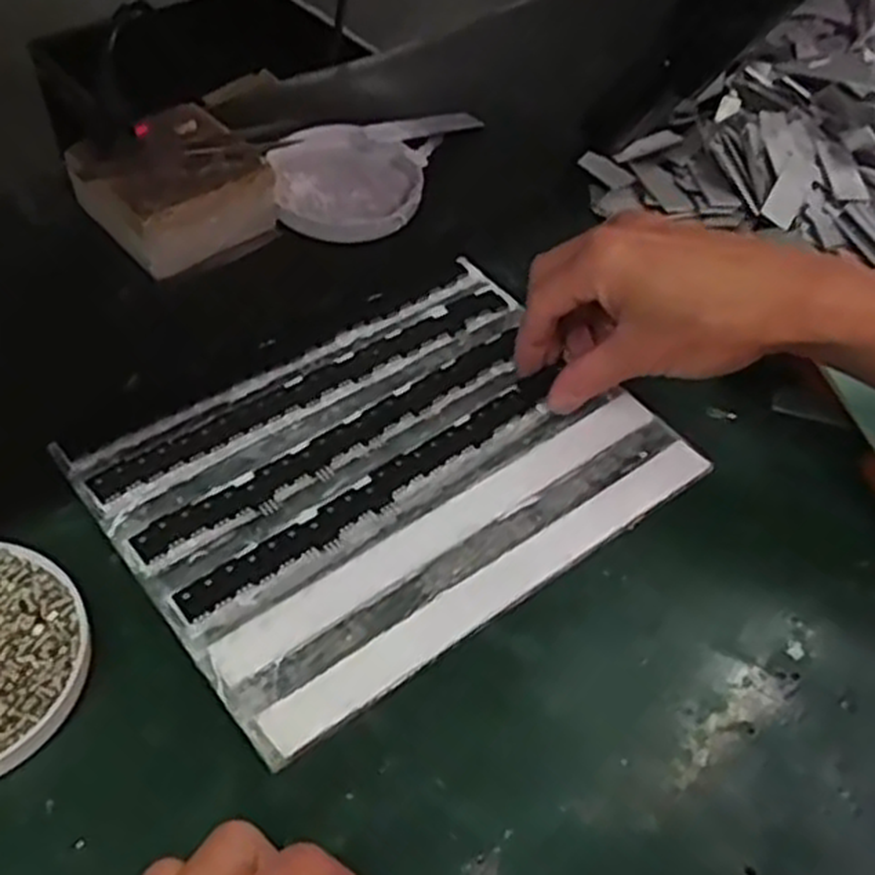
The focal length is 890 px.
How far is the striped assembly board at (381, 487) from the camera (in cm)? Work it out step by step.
Edges: (212, 688), (632, 394)
Real size ≈ 23.9 cm
Apparent size = √((632 - 212)² + (688 - 394)²) = 513 px
Distance = focal length · real size / apparent size = 890 · 23.9 / 513 = 41.5 cm
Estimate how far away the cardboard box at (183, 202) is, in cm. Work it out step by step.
Edges: (97, 223), (252, 150)
Real size ≈ 9.9 cm
Apparent size = √((252 - 97)² + (223 - 150)²) = 171 px
Distance = focal length · real size / apparent size = 890 · 9.9 / 171 = 51.5 cm
